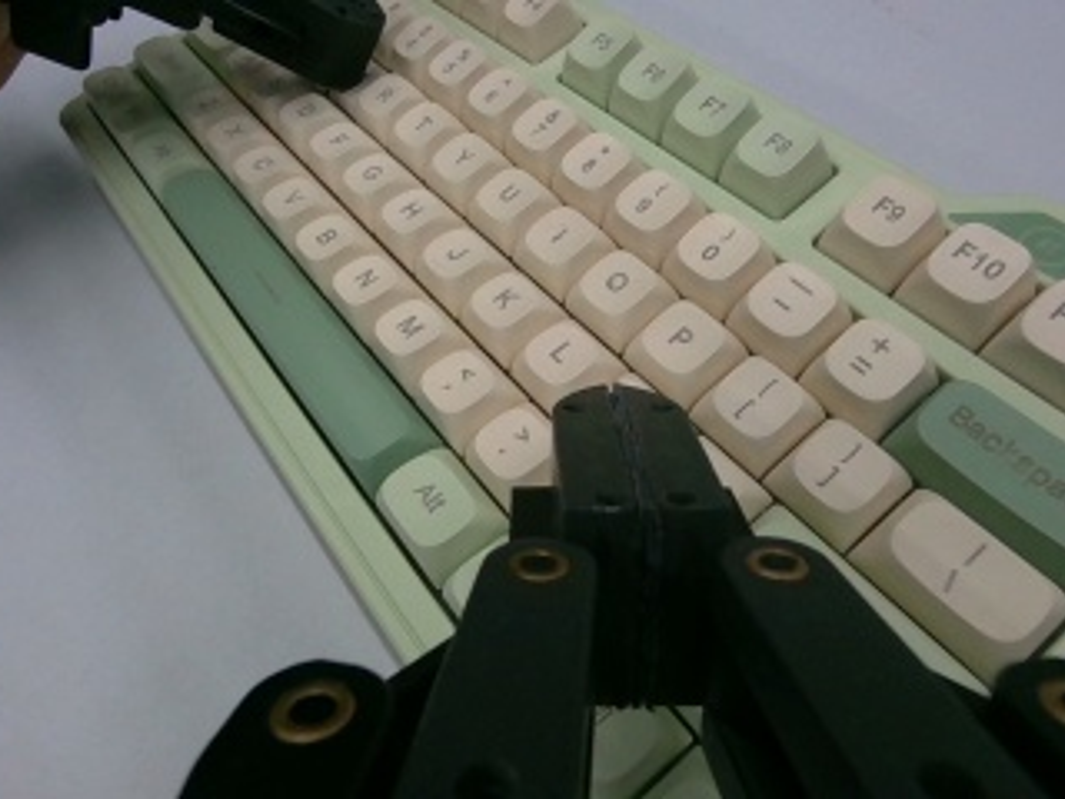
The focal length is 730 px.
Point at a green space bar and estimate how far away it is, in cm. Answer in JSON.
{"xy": [371, 424], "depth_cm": 14.5}
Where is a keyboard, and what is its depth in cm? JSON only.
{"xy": [517, 224], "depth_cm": 16.4}
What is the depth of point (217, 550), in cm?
16.6
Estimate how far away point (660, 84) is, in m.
0.169
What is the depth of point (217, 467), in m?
0.178
